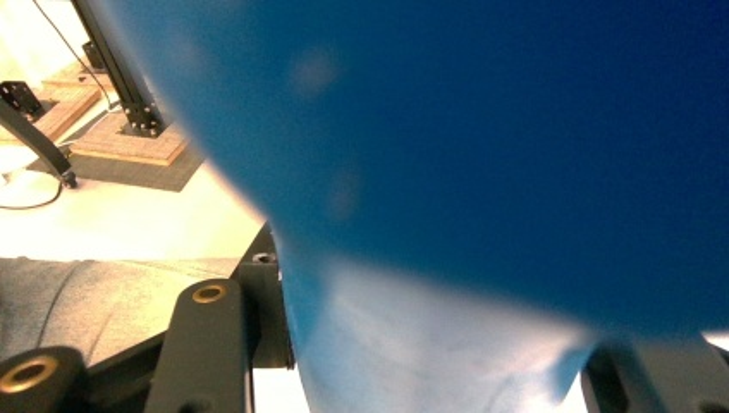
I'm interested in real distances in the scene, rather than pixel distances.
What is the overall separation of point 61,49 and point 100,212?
1.42 m

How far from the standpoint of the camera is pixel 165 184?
1281 mm

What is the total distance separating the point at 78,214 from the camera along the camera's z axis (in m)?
1.18

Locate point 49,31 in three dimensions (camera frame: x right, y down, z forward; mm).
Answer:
(-1643, -908, 1940)

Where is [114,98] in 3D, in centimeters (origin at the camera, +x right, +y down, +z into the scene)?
(-116.0, -49.7, 172.5)

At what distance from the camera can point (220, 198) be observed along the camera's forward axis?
4.035 feet

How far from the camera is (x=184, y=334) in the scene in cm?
6.4

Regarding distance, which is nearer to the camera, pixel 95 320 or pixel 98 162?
pixel 95 320

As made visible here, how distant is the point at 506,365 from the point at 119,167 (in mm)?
1584

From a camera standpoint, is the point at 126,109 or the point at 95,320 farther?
the point at 126,109

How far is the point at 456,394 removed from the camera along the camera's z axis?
2.79 inches

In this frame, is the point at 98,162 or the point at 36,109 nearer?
the point at 98,162

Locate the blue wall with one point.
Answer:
[480, 155]

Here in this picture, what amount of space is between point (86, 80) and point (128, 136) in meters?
0.70

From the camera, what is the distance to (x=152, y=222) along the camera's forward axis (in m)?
1.15

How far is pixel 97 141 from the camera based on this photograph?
4.772 ft

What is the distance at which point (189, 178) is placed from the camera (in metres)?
1.30

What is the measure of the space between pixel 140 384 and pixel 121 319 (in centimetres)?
33.6
